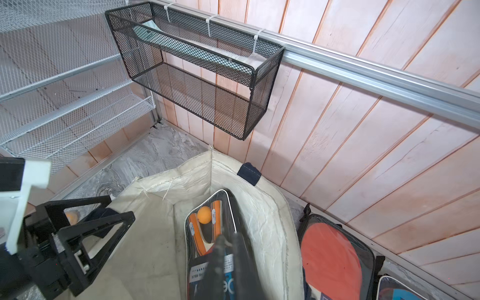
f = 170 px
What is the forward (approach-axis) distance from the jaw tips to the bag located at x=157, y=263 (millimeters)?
approximately 163 millimeters

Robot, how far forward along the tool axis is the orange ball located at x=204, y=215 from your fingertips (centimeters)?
approximately 21.2 centimeters

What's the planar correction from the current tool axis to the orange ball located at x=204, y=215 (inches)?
2.5 inches left; 8.1 inches down

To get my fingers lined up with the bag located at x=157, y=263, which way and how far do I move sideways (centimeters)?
16.6 centimeters left

